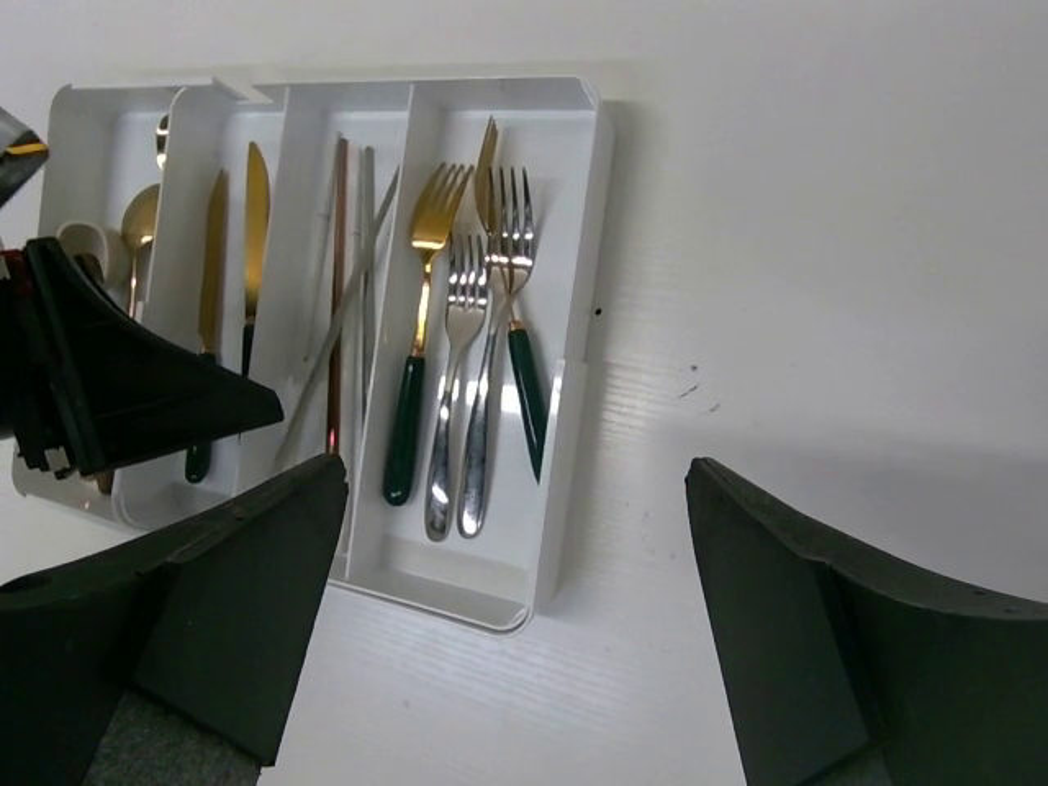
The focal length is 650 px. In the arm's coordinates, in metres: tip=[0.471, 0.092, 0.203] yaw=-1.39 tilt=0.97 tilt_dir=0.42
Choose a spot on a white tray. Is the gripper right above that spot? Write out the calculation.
White tray: at (485, 582)
Spot straight below the gripper: (651, 447)
Offset right in the image ≈ -0.088 m
Offset up in the image ≈ -0.072 m
Image right, in the arm's axes = (cos(yaw), sin(yaw)) = (cos(-1.39), sin(-1.39)) = (0.180, -0.984)
Image up, in the arm's axes = (-sin(yaw), cos(yaw)) = (0.984, 0.180)
Move = offset right × image right + offset up × image up = -0.088 × (0.180, -0.984) + (-0.072) × (0.984, 0.180) = (-0.087, 0.074) m
Target = tip + move = (0.471, 0.092) + (-0.087, 0.074) = (0.384, 0.166) m
Length of the move = √((-0.087)² + 0.074²) = 0.114 m
Lined up (within 0.02 m)? 0.114 ≥ 0.02, so no
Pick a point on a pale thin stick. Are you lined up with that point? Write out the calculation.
Pale thin stick: at (333, 336)
Spot straight below the gripper: (651, 447)
Offset right in the image ≈ -0.184 m
Offset up in the image ≈ 0.063 m
Image right, in the arm's axes = (cos(yaw), sin(yaw)) = (cos(-1.39), sin(-1.39)) = (0.180, -0.984)
Image up, in the arm's axes = (-sin(yaw), cos(yaw)) = (0.984, 0.180)
Move = offset right × image right + offset up × image up = -0.184 × (0.180, -0.984) + 0.063 × (0.984, 0.180) = (0.029, 0.192) m
Target = tip + move = (0.471, 0.092) + (0.029, 0.192) = (0.500, 0.284) m
Length of the move = √(0.029² + 0.192²) = 0.194 m
Lined up (within 0.02 m)? 0.194 ≥ 0.02, so no
